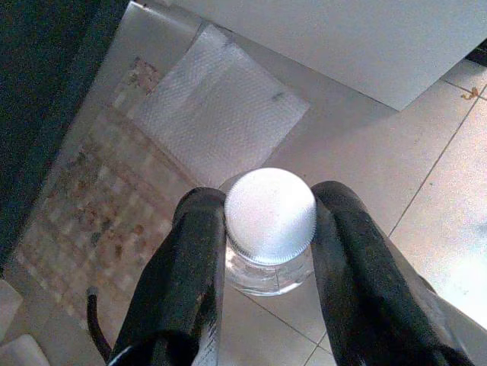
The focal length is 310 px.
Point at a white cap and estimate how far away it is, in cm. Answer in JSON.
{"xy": [269, 203], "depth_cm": 8.7}
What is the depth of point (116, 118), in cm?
74.4
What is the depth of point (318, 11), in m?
0.408
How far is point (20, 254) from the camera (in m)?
0.820
